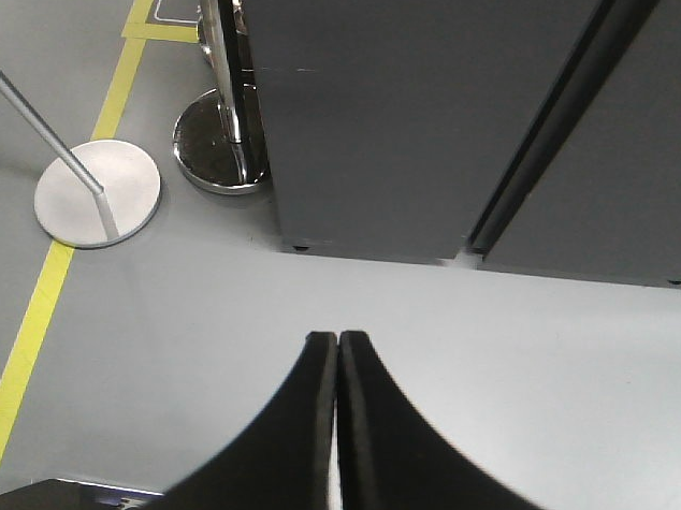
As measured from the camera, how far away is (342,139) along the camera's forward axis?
785 millimetres

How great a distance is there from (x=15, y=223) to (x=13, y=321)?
239 mm

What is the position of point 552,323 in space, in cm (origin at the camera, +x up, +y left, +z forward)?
(-14.5, -44.8, 112.9)

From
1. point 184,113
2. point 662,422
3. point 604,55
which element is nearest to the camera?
point 604,55

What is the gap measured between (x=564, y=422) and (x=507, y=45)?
75.9 centimetres

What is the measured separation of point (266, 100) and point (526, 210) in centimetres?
50.4

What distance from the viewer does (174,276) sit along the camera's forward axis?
3.836 ft

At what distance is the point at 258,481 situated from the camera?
0.06 meters

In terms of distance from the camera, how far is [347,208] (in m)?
0.98

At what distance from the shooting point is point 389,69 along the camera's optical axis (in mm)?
652

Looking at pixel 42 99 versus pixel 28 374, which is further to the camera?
pixel 42 99

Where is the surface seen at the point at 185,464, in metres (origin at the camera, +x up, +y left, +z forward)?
(-0.394, 0.291, 1.018)

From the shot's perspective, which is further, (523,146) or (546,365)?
(546,365)

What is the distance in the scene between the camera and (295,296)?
114.9 cm

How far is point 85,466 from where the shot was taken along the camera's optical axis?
101.7 centimetres

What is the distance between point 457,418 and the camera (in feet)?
3.44

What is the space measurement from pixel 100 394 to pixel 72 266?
0.975 ft
